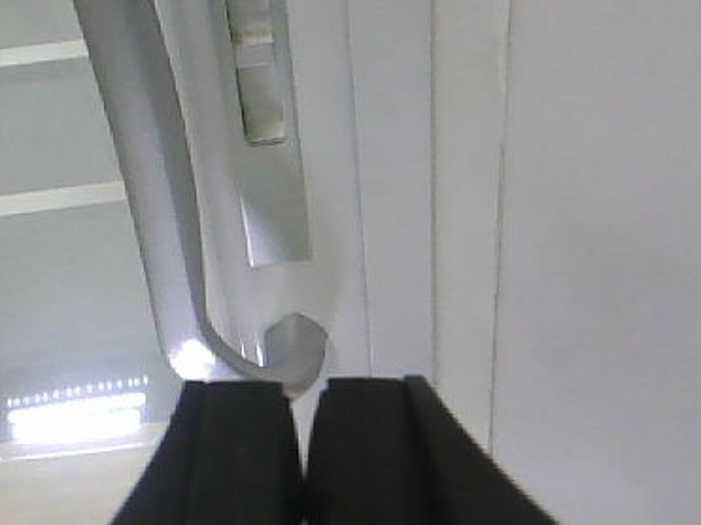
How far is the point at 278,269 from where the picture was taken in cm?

Judging by eye, the point at 278,269 is 37.1 cm from the camera.

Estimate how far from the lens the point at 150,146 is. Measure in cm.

Judging by eye, the point at 150,146 is 27.6 cm from the camera.

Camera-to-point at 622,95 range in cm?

Looking through the camera, the point at 622,95 is about 36.4 cm away.

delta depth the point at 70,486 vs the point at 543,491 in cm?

The depth gap between the point at 543,491 and the farther point at 70,486 is 74.0 cm.

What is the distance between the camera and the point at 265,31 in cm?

Judging by eye, the point at 265,31 is 31.1 cm from the camera.

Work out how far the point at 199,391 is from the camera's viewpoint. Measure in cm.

Measured from the camera, the point at 199,391 is 10.7 cm away.

